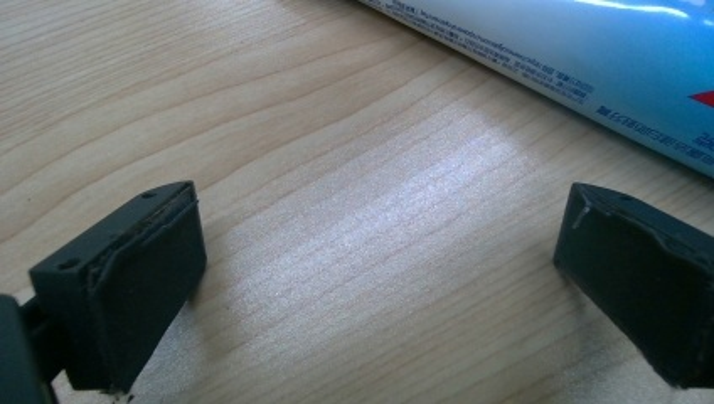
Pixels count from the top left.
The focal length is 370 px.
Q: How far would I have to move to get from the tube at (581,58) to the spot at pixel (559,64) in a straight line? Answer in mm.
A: 5 mm.
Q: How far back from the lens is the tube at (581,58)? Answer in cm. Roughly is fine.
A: 10 cm.
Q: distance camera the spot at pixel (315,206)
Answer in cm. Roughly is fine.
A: 10 cm.
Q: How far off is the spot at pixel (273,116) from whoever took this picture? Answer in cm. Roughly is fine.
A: 11 cm.
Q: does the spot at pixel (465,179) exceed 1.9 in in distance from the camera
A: Yes.
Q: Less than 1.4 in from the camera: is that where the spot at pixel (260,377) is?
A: No.
